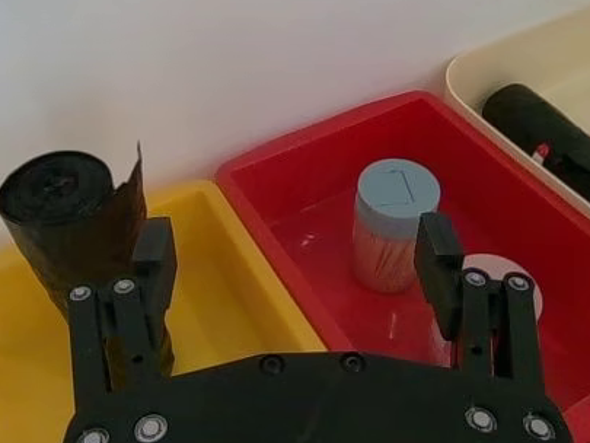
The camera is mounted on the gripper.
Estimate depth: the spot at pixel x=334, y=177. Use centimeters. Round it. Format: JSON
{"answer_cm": 44}

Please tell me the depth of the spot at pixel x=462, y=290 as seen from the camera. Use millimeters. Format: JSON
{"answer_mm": 148}

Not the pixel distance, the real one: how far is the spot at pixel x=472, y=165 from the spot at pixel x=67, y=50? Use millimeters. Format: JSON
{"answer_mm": 274}

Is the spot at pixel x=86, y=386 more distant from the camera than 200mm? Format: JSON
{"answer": false}

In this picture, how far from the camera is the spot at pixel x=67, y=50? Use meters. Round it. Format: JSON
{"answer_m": 0.30}

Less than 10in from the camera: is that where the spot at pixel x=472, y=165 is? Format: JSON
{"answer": false}

